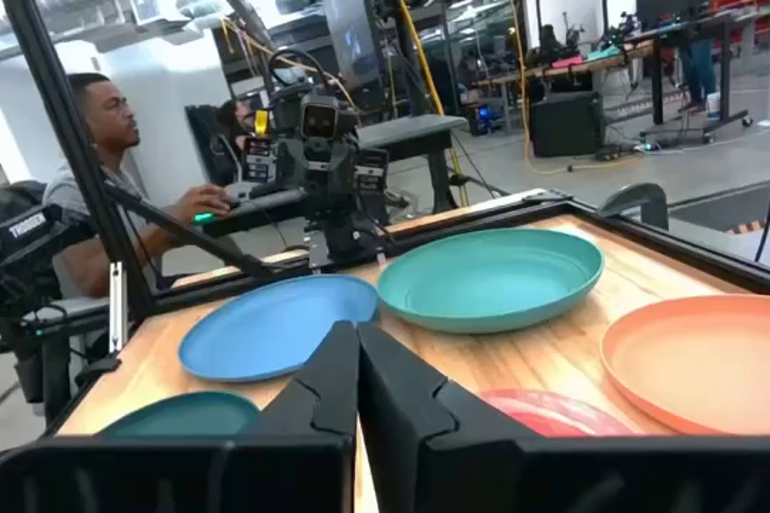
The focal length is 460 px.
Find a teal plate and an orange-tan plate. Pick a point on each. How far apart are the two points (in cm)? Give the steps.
Teal plate: pixel (486, 282), depth ≈ 57.2 cm
Orange-tan plate: pixel (689, 348), depth ≈ 37.4 cm
Offset across the image ≈ 10.3 cm
Depth offset = 57.2 − 37.4 = 19.8 cm
Distance = √(offset across the image² + depth offset²) = √(10.3² + 19.8²) = 22.3 cm
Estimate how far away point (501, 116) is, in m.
4.840
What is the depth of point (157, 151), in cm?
518.1
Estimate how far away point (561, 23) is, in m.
4.358
